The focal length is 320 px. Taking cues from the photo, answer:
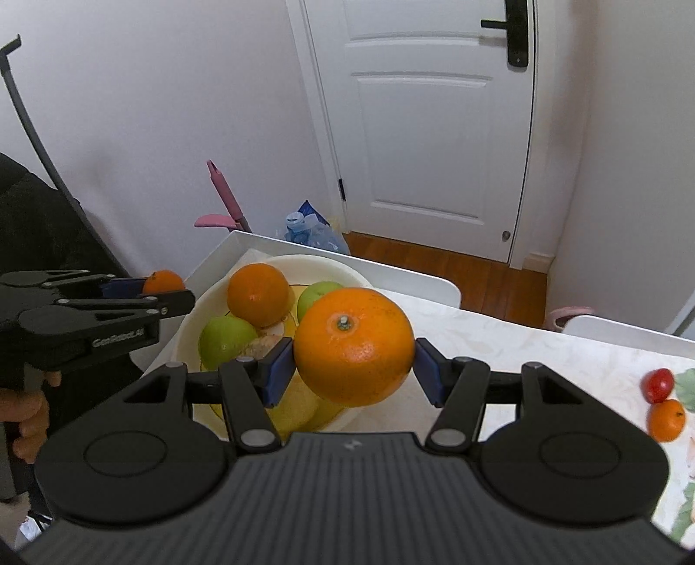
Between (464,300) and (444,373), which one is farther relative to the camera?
(464,300)

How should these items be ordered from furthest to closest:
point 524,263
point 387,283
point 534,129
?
1. point 524,263
2. point 534,129
3. point 387,283

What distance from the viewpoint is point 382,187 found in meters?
1.334

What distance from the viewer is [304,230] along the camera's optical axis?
0.939 m

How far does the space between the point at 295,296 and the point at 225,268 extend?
0.364ft

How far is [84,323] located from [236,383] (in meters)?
0.103

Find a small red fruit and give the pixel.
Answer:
[657, 384]

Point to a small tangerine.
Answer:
(666,419)

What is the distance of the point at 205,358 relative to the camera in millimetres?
245

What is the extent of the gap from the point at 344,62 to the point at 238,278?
1.019 m

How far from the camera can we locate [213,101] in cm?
77.8

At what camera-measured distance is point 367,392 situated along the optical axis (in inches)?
4.65

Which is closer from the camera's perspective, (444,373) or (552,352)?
(444,373)

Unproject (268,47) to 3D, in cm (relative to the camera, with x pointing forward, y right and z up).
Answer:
(88.4, -27.8, 73.6)

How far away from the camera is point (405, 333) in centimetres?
12.7

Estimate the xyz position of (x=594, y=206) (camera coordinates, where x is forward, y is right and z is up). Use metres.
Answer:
(0.688, 0.658, 0.161)

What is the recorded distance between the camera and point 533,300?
1.149 meters

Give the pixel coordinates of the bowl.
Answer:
(190, 317)

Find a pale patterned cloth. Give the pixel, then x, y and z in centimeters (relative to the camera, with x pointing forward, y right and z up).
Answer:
(521, 347), at (25.3, 15.1, -7.2)

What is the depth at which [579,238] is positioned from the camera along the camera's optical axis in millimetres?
812

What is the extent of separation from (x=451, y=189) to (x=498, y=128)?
1.054ft
